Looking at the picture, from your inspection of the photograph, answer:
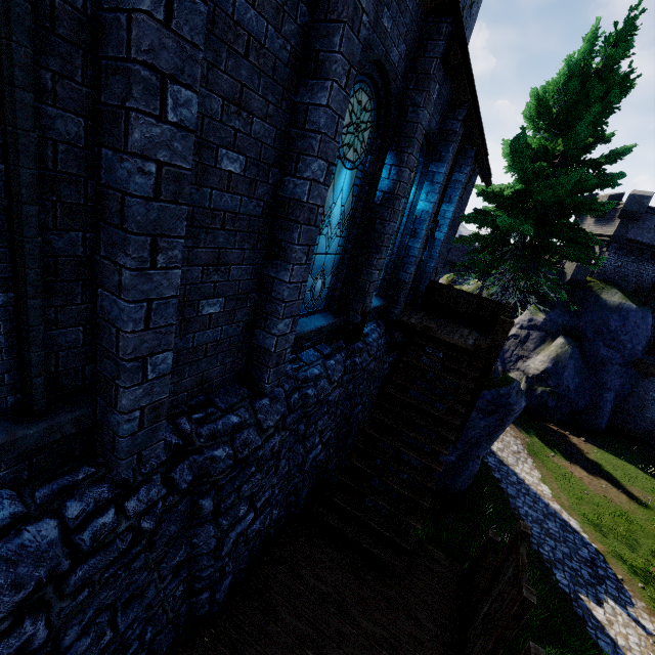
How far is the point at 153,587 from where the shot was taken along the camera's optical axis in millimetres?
3566

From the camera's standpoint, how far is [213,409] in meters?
4.04

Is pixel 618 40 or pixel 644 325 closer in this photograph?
pixel 618 40

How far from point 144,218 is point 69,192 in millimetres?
499

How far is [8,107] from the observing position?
5.72 ft

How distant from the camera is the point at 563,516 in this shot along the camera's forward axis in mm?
15570

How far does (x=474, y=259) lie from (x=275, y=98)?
13387mm

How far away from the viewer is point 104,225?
231cm

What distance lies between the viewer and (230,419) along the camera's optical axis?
162 inches

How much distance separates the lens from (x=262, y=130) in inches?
132

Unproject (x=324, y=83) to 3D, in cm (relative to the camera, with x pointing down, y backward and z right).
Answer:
(-253, -340, -3)

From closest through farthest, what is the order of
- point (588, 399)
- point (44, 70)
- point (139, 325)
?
1. point (44, 70)
2. point (139, 325)
3. point (588, 399)

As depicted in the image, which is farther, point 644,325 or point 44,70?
point 644,325

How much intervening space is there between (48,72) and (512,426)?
25489 mm

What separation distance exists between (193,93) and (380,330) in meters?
7.66

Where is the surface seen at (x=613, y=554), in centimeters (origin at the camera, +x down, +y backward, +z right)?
(979, -1414, 1235)

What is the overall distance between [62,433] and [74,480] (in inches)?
20.5

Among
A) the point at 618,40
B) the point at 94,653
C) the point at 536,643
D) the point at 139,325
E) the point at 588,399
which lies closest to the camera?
the point at 139,325

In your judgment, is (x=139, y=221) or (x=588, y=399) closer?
(x=139, y=221)

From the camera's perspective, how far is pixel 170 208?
2.35m

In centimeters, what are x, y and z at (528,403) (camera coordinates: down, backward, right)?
(591, -2541, 1560)

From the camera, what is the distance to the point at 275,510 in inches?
219

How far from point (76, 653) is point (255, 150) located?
4.86 meters
